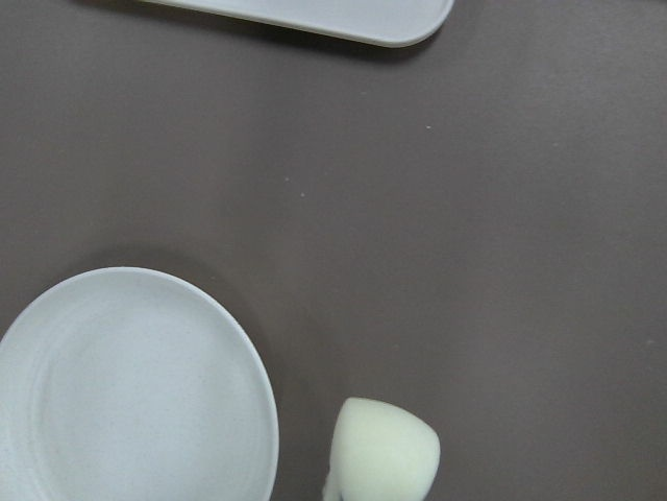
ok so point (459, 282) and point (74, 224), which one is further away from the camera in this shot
point (74, 224)

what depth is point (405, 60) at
30 centimeters

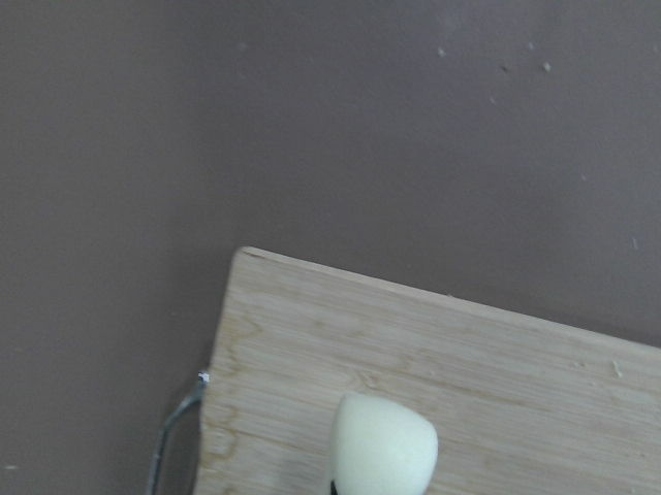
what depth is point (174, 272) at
24 centimeters

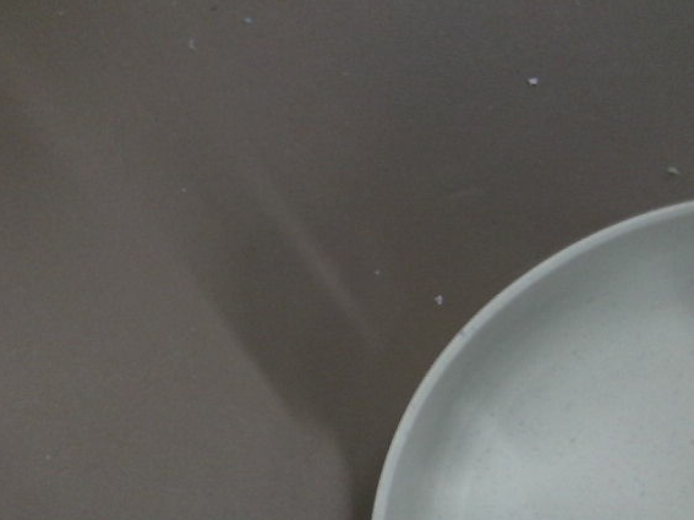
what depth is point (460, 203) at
17 centimeters

